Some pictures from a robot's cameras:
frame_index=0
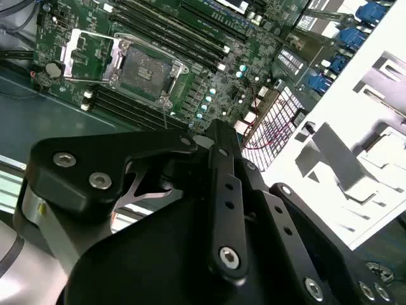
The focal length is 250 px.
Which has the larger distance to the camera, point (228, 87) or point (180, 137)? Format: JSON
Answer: {"answer": "point (228, 87)"}
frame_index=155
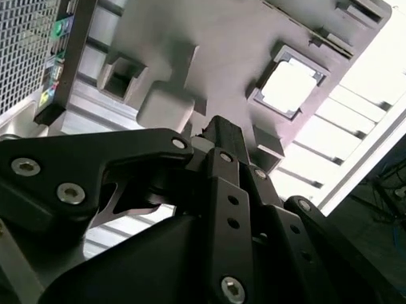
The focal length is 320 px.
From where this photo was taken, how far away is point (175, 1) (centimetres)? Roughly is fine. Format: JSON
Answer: {"answer_cm": 29}
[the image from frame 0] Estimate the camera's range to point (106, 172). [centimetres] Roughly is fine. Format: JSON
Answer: {"answer_cm": 8}
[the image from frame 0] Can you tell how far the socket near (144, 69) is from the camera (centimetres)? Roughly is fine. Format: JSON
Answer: {"answer_cm": 33}
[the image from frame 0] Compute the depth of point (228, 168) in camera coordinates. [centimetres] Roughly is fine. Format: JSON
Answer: {"answer_cm": 11}
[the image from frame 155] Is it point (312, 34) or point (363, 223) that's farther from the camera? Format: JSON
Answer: {"answer": "point (363, 223)"}
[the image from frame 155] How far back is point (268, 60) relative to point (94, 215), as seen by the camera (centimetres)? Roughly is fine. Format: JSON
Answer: {"answer_cm": 24}
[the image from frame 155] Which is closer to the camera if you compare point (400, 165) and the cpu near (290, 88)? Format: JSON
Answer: {"answer": "cpu near (290, 88)"}
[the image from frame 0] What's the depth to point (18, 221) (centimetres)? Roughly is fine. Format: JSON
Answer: {"answer_cm": 8}
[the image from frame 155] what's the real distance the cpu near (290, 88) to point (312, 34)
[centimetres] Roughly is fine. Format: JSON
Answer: {"answer_cm": 5}
